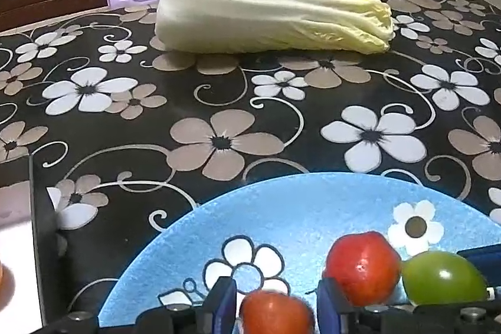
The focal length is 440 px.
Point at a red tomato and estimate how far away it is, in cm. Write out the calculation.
Location: (362, 263)
Edge pixels: (337, 240), (391, 293)
Span in the image = sqrt((391 - 337)^2 + (293 - 240)^2) = 76 px
Actual span ≈ 3.2 cm
Distance = focal length * actual span / span in the image = 440 * 3.2 / 76 = 18.5 cm
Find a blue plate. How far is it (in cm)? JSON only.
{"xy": [270, 233], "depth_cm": 21.0}
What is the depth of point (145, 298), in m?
0.17
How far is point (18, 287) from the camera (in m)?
0.19
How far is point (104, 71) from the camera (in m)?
0.34
